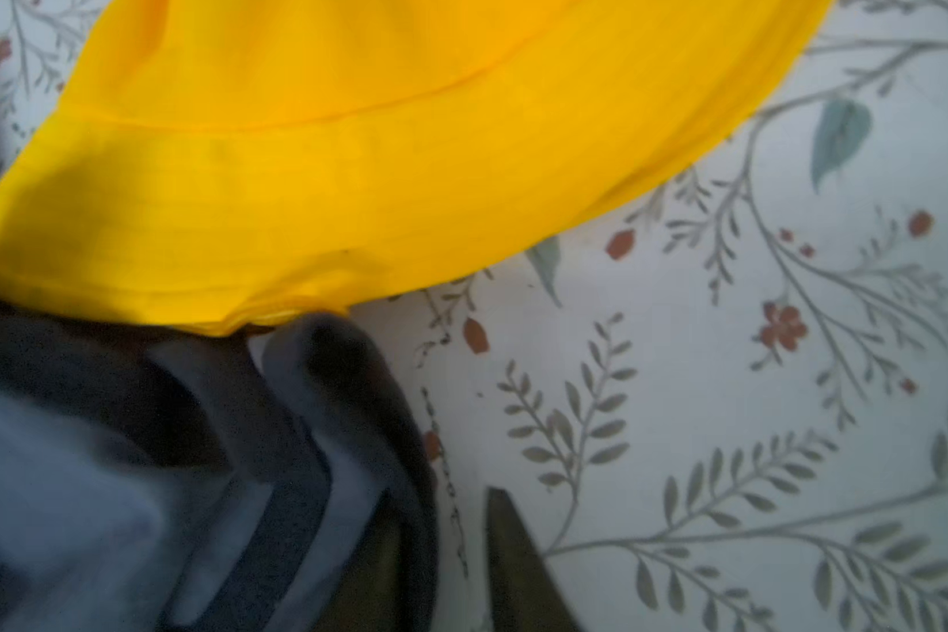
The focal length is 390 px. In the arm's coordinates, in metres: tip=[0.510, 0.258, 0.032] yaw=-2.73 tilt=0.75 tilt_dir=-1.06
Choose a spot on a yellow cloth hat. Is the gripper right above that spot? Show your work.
Yellow cloth hat: pixel (324, 129)
Spot straight below the gripper: (450, 505)
Gap right in the image ≈ -0.036 m
Gap up in the image ≈ 0.095 m
Image right, in the arm's axes = (cos(yaw), sin(yaw)) = (cos(-2.73), sin(-2.73)) = (-0.916, -0.400)
Image up, in the arm's axes = (-sin(yaw), cos(yaw)) = (0.400, -0.916)
Move = gap right × image right + gap up × image up = -0.036 × (-0.916, -0.400) + 0.095 × (0.400, -0.916) = (0.071, -0.073) m
Goal = tip + move = (0.510, 0.258) + (0.071, -0.073) = (0.581, 0.185) m
Length of the move = √(0.071² + (-0.073)²) = 0.102 m
Lined up (within 0.02 m)? 0.102 ≥ 0.02, so no
